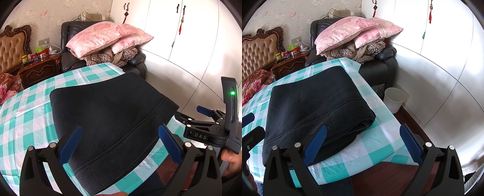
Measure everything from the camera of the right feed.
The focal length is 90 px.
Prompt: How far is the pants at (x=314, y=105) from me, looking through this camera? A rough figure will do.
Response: approx. 19 centimetres

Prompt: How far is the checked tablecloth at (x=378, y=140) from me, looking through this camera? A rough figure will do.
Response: approx. 20 centimetres

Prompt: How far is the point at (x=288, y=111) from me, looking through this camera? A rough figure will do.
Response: approx. 18 centimetres

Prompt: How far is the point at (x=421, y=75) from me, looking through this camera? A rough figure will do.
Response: approx. 71 centimetres

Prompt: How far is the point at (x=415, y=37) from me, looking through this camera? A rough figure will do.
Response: approx. 60 centimetres

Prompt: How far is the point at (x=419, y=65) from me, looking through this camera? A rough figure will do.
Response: approx. 69 centimetres

